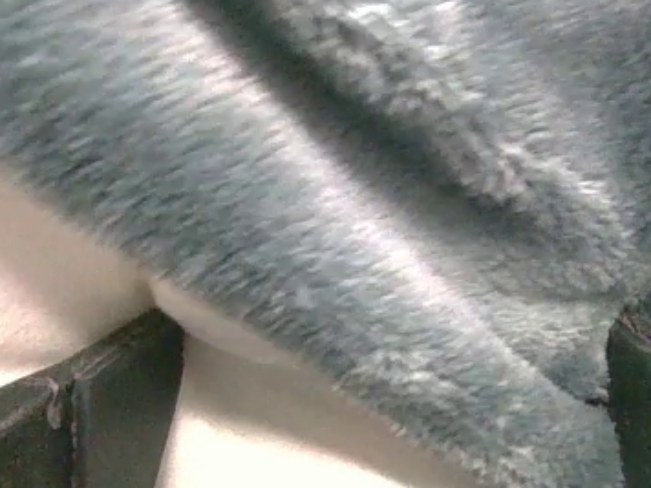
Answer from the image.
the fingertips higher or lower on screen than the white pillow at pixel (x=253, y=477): higher
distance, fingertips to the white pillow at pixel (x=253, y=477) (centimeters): 4.1
